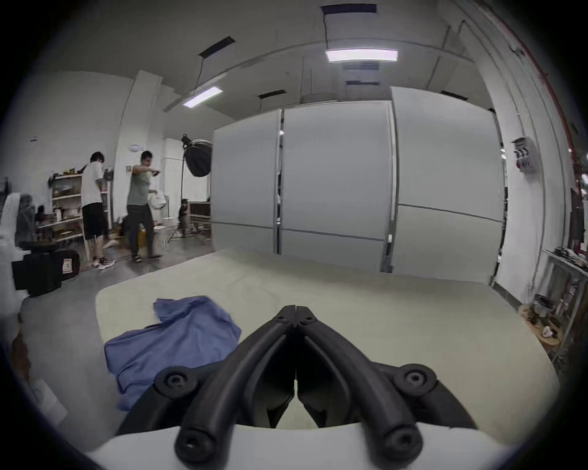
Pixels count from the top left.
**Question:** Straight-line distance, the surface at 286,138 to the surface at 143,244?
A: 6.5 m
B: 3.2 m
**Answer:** B

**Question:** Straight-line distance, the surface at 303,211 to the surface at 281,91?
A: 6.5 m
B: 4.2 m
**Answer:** A

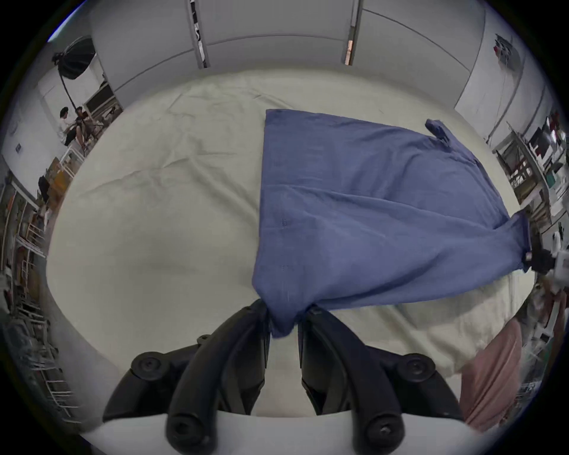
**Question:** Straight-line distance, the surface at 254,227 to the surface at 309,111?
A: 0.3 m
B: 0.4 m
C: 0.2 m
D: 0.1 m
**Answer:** A

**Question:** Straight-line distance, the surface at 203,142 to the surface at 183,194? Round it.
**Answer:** 0.1 m

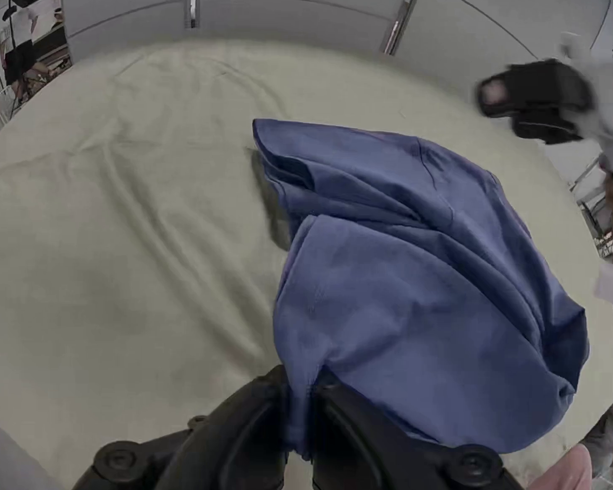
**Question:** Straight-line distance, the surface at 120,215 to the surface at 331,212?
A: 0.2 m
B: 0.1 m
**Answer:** A

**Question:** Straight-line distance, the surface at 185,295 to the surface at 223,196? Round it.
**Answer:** 0.1 m

